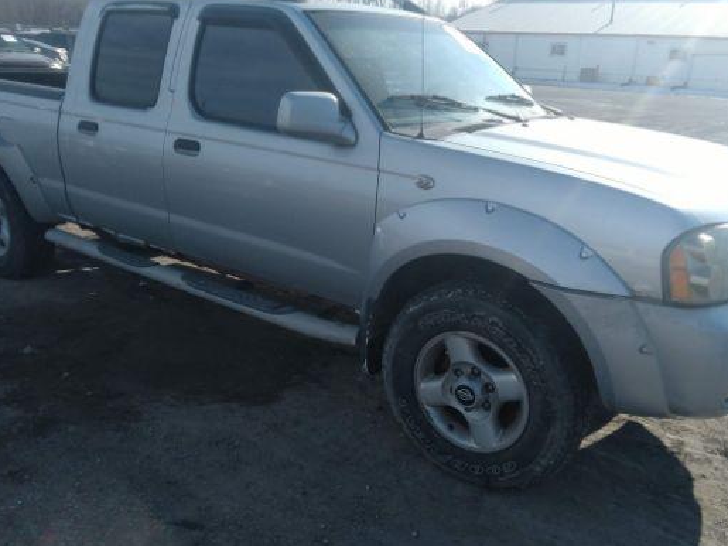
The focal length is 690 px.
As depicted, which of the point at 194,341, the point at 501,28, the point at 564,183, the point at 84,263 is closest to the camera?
the point at 564,183

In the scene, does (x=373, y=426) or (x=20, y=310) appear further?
(x=20, y=310)

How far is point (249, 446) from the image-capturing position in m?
3.27

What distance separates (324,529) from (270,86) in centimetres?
214

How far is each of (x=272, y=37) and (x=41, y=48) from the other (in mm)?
15319

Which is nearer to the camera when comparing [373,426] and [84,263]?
[373,426]

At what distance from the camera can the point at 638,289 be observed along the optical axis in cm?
240

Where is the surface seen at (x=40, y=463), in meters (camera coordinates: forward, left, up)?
(3.08, 1.44, -0.85)

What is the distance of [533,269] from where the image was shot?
254 centimetres

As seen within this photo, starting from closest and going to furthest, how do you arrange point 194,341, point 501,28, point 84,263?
1. point 194,341
2. point 84,263
3. point 501,28

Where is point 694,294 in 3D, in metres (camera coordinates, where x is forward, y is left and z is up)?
(2.35, -1.14, -0.08)

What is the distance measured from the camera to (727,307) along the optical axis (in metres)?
2.39

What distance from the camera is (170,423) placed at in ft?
11.3

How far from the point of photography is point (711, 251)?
237 cm

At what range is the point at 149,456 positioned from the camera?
3.16 meters

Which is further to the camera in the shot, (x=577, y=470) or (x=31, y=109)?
(x=31, y=109)

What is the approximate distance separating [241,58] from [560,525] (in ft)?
8.95

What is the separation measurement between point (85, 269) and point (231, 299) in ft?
8.40

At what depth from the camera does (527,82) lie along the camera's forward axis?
4124 centimetres

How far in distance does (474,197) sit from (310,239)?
955mm

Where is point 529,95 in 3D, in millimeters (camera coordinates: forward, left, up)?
(4233, -1017, 1091)

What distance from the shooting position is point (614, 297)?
2431 millimetres

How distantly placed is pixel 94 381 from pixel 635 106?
2410cm
